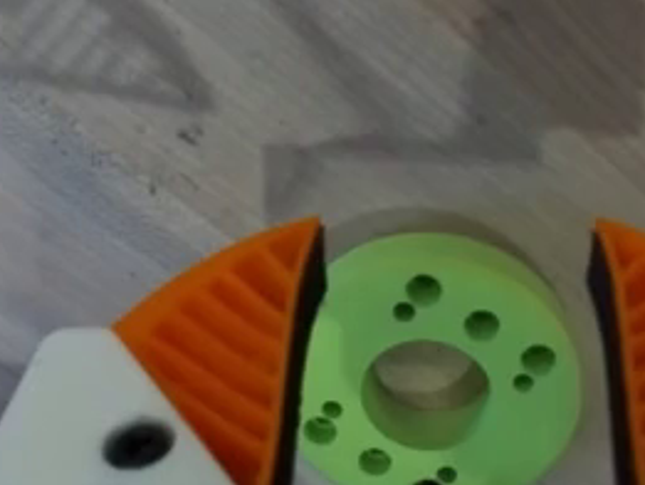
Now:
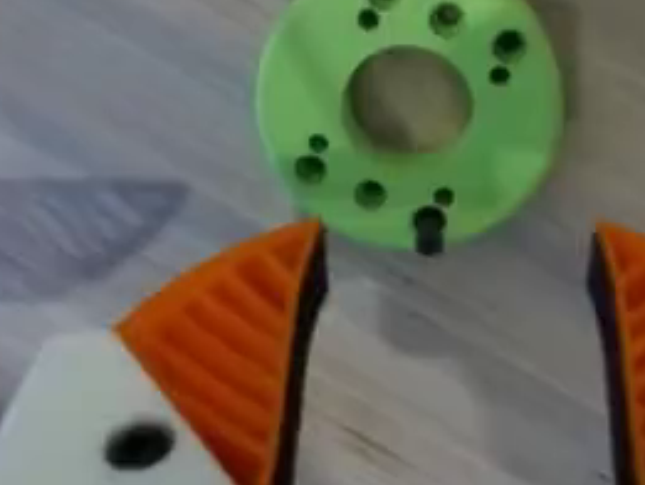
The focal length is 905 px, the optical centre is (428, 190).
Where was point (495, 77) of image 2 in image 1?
[518, 383]
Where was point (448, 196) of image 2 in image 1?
[451, 474]
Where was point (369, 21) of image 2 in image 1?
[404, 312]
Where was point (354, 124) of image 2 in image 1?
[371, 388]
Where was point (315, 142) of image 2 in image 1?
[328, 407]
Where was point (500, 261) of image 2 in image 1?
out of view
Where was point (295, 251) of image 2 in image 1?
on the gripper
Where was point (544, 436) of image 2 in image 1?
out of view
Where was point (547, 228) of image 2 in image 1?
out of view
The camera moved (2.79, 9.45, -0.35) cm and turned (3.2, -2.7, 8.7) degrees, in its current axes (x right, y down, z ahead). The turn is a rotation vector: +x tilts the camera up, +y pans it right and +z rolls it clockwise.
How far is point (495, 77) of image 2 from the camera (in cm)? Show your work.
In image 1: (518, 383)
Lens distortion: small
With the camera's turn undone = (518, 383) rotated by (-3.2, 2.7, -8.7) degrees = (595, 418)
Parallax in y = 418 - 77 = 341 px
Pixels from centre = 418 - 190 = 228 px
Depth = (focal length × move down - pixels from centre × move ahead) / parallax = (905 × 9.45 - 228 × (-0.35)) / 341 = (8552.25 - (-79.8)) / 341 = 8632.05 / 341 = 25.3 cm
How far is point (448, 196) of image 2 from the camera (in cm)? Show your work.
In image 1: (451, 474)
Lens distortion: small
With the camera's turn undone = (451, 474) rotated by (-3.2, 2.7, -8.7) degrees = (542, 521)
Parallax in y = 521 - 196 = 325 px
Pixels from centre = 521 - 190 = 331 px
Depth = (focal length × move down - pixels from centre × move ahead) / parallax = (905 × 9.45 - 331 × (-0.35)) / 325 = (8552.25 - (-115.85)) / 325 = 8668.1 / 325 = 26.7 cm
